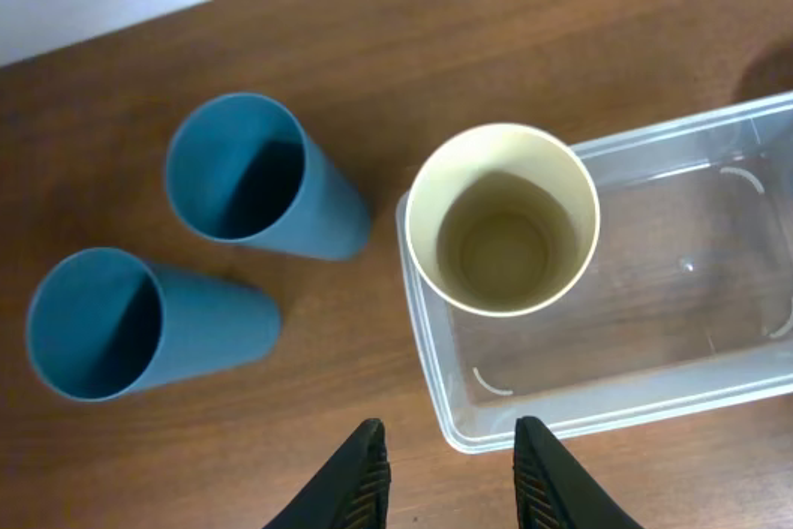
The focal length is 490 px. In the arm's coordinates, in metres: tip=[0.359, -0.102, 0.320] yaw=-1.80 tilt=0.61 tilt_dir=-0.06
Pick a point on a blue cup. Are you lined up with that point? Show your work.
Blue cup: pixel (143, 324)
Where the gripper would land if lowered straight down: (499, 363)
Error right in the picture ~ -0.268 m
Error up in the picture ~ 0.029 m
Picture right, in the arm's axes = (cos(yaw), sin(yaw)) = (cos(-1.80), sin(-1.80)) = (-0.227, -0.974)
Picture up, in the arm's axes = (-sin(yaw), cos(yaw)) = (0.974, -0.227)
Move = error right * picture right + error up * picture up = -0.268 * (-0.227, -0.974) + 0.029 * (0.974, -0.227) = (0.089, 0.254) m
Goal = tip + move = (0.359, -0.102) + (0.089, 0.254) = (0.448, 0.152) m
Length of the move = sqrt(0.089**2 + 0.254**2) = 0.269 m
Lined up (within 0.02 m)? 0.269 >= 0.02, so no
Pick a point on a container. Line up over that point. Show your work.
Container: pixel (751, 297)
Where the gripper would land if lowered straight down: (499, 363)
Error right in the picture ~ 0.209 m
Error up in the picture ~ 0.056 m
Picture right, in the arm's axes = (cos(yaw), sin(yaw)) = (cos(-1.80), sin(-1.80)) = (-0.227, -0.974)
Picture up, in the arm's axes = (-sin(yaw), cos(yaw)) = (0.974, -0.227)
Move = error right * picture right + error up * picture up = 0.209 * (-0.227, -0.974) + 0.056 * (0.974, -0.227) = (0.007, -0.216) m
Goal = tip + move = (0.359, -0.102) + (0.007, -0.216) = (0.366, -0.318) m
Length of the move = sqrt(0.007**2 + (-0.216)**2) = 0.216 m
Lined up already (within 0.02 m)? 0.216 >= 0.02, so no
